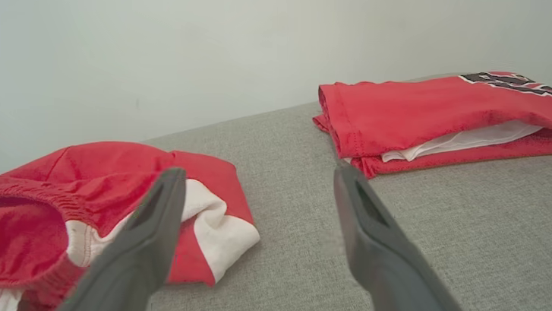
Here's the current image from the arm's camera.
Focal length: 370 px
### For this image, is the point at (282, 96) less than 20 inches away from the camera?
No

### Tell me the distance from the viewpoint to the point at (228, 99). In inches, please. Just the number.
23.9

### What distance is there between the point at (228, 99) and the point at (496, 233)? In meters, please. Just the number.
0.461

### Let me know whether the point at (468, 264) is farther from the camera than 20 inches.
No

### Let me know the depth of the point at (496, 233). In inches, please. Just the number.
8.7

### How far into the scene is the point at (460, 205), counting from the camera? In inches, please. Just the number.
9.7

